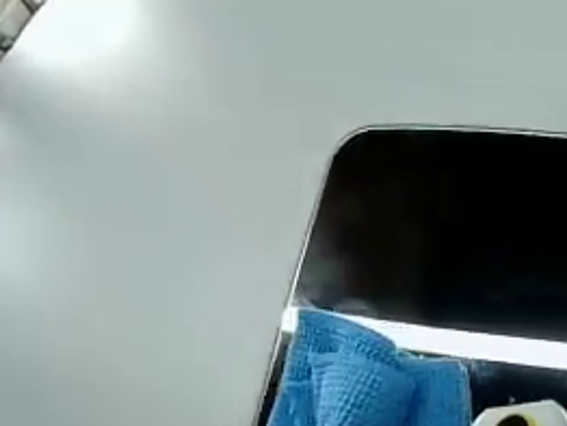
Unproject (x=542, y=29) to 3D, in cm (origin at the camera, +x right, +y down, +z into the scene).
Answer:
(11.4, -8.8, 17.2)

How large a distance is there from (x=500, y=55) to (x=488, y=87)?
2.1cm

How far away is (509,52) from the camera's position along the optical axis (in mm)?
173

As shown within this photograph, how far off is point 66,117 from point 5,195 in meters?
0.084

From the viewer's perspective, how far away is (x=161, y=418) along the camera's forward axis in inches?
6.69

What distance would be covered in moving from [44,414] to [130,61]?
24.3cm

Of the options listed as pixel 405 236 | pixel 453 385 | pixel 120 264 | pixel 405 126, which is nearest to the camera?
pixel 453 385

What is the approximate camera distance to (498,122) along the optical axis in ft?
0.525

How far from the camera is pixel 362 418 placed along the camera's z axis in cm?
9.7

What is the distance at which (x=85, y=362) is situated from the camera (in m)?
0.204

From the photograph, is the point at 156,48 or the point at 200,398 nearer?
the point at 200,398

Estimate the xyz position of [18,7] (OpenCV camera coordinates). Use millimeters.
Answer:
(-2595, -2063, 3587)

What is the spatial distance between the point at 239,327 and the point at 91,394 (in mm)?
89

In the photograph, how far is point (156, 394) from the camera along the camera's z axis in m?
0.176

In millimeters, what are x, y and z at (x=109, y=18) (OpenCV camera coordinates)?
(-166, -187, 384)

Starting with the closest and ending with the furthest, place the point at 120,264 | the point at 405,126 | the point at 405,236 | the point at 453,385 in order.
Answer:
the point at 453,385, the point at 405,236, the point at 405,126, the point at 120,264

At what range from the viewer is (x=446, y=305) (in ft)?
0.448

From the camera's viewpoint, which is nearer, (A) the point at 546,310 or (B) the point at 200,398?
(A) the point at 546,310

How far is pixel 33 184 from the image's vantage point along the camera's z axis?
30.7 centimetres

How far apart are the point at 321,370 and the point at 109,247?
15.7cm

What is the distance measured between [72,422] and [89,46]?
321mm

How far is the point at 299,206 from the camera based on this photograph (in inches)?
7.27

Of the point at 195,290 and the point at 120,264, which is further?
the point at 120,264
